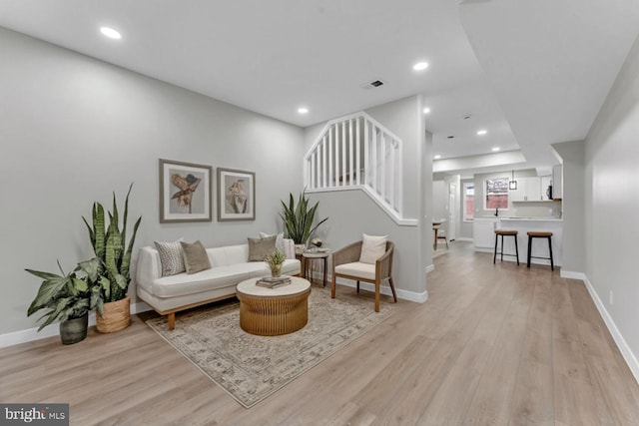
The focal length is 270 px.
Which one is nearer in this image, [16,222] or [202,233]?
[16,222]

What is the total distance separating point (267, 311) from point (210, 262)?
1.37 metres

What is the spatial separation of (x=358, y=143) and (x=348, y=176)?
64 centimetres

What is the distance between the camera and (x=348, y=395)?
5.93 ft

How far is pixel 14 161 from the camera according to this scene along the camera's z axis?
8.22ft

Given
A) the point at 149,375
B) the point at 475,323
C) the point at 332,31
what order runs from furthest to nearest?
the point at 475,323, the point at 332,31, the point at 149,375

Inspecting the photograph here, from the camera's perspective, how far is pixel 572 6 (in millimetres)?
1647

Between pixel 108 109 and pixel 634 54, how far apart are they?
4.83 meters

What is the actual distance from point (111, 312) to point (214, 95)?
2.97 meters

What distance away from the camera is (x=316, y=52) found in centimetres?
281

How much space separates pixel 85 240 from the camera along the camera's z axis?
2902 mm

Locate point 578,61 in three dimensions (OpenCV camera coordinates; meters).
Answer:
(2.15, -1.26, 2.26)

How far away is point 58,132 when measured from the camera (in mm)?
2727

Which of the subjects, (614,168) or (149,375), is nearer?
(149,375)

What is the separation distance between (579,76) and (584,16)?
1066 mm

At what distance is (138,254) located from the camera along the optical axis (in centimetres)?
326

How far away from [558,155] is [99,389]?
710 cm

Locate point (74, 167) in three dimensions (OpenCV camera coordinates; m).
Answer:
(-2.54, -0.48, 2.82)

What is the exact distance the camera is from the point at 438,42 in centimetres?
259

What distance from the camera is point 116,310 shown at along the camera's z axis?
9.02 ft

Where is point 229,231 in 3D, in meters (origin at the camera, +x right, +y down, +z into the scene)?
(-1.38, 0.29, 4.16)

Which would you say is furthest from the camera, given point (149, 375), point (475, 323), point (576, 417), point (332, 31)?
point (475, 323)
